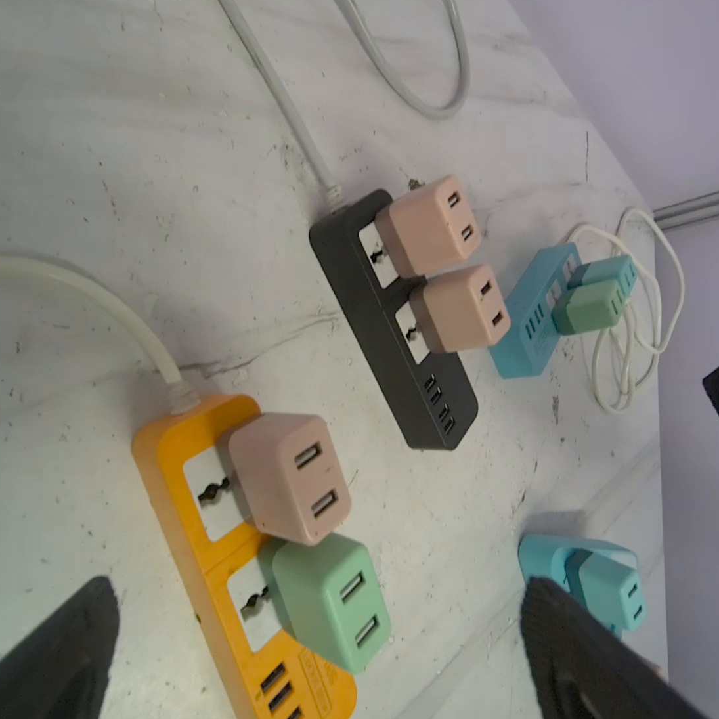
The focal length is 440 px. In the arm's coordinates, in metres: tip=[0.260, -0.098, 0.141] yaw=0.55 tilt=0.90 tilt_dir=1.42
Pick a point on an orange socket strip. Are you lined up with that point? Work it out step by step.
Orange socket strip: at (179, 502)
Where the gripper would land, going straight down: (136, 519)
Gap right in the image ≈ 0.007 m
Gap up in the image ≈ 0.009 m
Image right, in the arm's axes = (cos(yaw), sin(yaw)) = (cos(0.55), sin(0.55)) = (0.853, 0.523)
Image up, in the arm's axes = (-sin(yaw), cos(yaw)) = (-0.523, 0.853)
Move = gap right × image right + gap up × image up = 0.007 × (0.853, 0.523) + 0.009 × (-0.523, 0.853) = (0.001, 0.011) m
Goal = tip + move = (0.260, -0.098) + (0.001, 0.011) = (0.261, -0.087) m
Distance to move = √(0.001² + 0.011²) = 0.011 m
Lined up (within 0.02 m)? 0.011 < 0.02, so yes
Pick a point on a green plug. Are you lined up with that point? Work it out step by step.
Green plug: at (331, 602)
Where the gripper would land, going straight down: (136, 519)
Gap right in the image ≈ 0.047 m
Gap up in the image ≈ -0.023 m
Image right, in the arm's axes = (cos(yaw), sin(yaw)) = (cos(0.55), sin(0.55)) = (0.853, 0.523)
Image up, in the arm's axes = (-sin(yaw), cos(yaw)) = (-0.523, 0.853)
Move = gap right × image right + gap up × image up = 0.047 × (0.853, 0.523) + (-0.023) × (-0.523, 0.853) = (0.052, 0.005) m
Goal = tip + move = (0.260, -0.098) + (0.052, 0.005) = (0.312, -0.093) m
Distance to move = √(0.052² + 0.005²) = 0.052 m
Lined up (within 0.02 m)? 0.052 ≥ 0.02, so no
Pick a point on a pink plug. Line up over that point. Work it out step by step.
Pink plug: at (290, 475)
Where the gripper would land, going straight down: (136, 519)
Gap right in the image ≈ 0.028 m
Gap up in the image ≈ 0.020 m
Image right, in the arm's axes = (cos(yaw), sin(yaw)) = (cos(0.55), sin(0.55)) = (0.853, 0.523)
Image up, in the arm's axes = (-sin(yaw), cos(yaw)) = (-0.523, 0.853)
Move = gap right × image right + gap up × image up = 0.028 × (0.853, 0.523) + 0.020 × (-0.523, 0.853) = (0.013, 0.032) m
Goal = tip + move = (0.260, -0.098) + (0.013, 0.032) = (0.273, -0.066) m
Distance to move = √(0.013² + 0.032²) = 0.035 m
Lined up already (within 0.02 m)? 0.035 ≥ 0.02, so no
